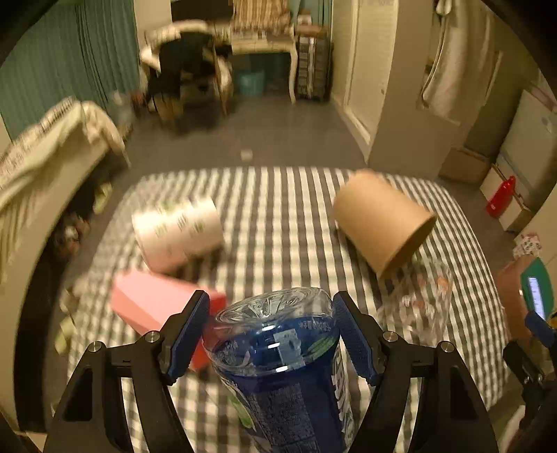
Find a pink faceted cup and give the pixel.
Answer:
(153,307)

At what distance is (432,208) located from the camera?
0.272m

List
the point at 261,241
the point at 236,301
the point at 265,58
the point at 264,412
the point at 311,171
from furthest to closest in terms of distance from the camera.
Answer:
the point at 265,58
the point at 311,171
the point at 261,241
the point at 236,301
the point at 264,412

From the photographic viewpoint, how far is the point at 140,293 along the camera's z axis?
0.469 ft

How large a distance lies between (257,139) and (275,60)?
1.278 m

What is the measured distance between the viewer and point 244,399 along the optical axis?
0.239ft

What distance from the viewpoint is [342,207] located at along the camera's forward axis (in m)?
0.205

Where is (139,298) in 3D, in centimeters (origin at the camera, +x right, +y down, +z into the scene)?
(-10.3, 4.7, 14.0)

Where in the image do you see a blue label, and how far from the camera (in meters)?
[279, 362], 0.072 meters

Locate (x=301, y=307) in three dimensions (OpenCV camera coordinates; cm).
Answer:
(1.4, 3.2, 9.5)

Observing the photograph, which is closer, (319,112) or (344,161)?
(344,161)

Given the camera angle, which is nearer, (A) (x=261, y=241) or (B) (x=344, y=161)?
(A) (x=261, y=241)

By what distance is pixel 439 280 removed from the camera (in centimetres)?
14.0

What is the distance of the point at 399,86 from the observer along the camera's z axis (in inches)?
29.11

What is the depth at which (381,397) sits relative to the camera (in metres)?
0.043

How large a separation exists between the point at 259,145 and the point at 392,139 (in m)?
0.854

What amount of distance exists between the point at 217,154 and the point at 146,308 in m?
1.317

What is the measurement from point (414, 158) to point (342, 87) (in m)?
1.010

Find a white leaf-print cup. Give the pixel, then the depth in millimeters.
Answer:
(178, 233), 182 millimeters

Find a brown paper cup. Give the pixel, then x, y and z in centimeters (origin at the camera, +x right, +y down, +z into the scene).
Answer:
[379, 223], at (9.5, -1.3, 16.9)

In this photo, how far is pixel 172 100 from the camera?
1333 millimetres
